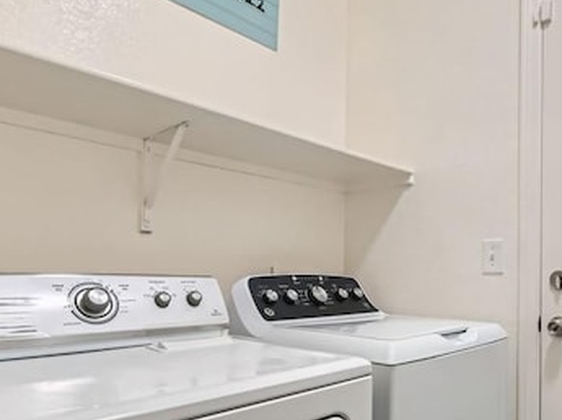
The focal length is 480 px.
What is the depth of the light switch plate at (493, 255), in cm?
176.0
